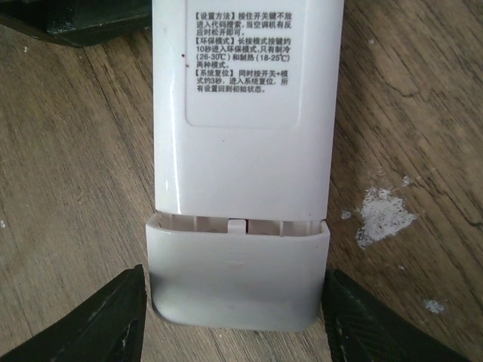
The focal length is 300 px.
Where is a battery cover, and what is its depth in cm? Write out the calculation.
Position in the image: (238, 271)
Opposite edges: (150, 269), (323, 277)
Size in the image = √((323 - 150)² + (277 - 269)²) = 173 px
Physical size ≈ 5.3 cm
Depth = focal length · physical size / size in the image = 300 · 5.3 / 173 = 9.2 cm
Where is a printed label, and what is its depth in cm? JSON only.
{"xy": [241, 68], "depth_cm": 7.9}
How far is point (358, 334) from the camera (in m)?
0.067
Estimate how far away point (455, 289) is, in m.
0.091
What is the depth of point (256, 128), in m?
0.082
